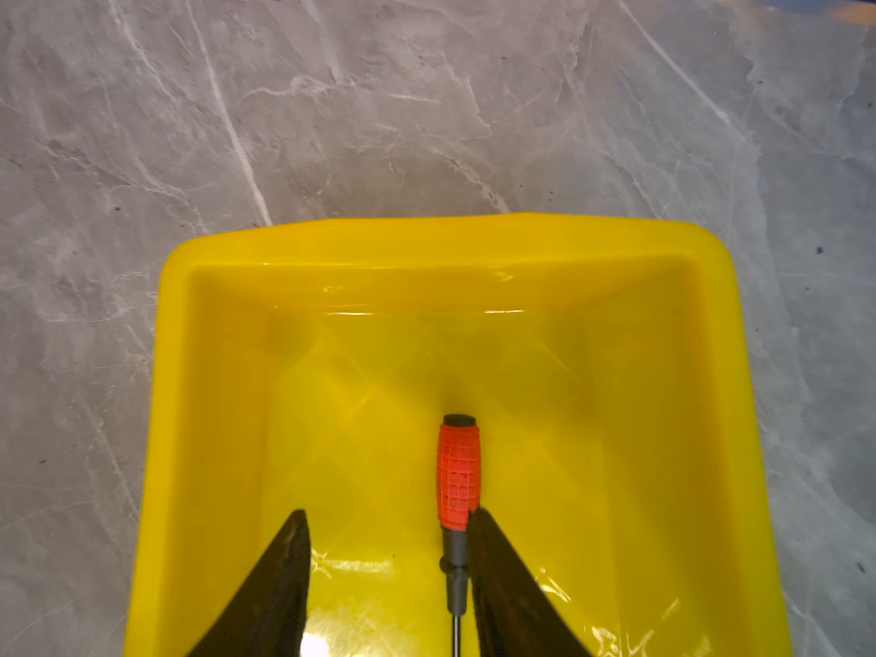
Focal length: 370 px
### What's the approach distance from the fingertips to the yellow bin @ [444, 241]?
5.4 centimeters

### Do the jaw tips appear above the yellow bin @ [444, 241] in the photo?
no

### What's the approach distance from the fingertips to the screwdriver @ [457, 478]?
4.8 centimeters

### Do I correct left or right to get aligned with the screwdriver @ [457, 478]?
right

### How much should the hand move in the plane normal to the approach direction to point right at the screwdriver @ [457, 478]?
right 2.9 centimeters / down 3.8 centimeters

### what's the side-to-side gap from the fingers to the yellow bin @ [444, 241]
right 1.9 centimeters

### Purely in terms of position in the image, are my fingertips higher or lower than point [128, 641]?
higher

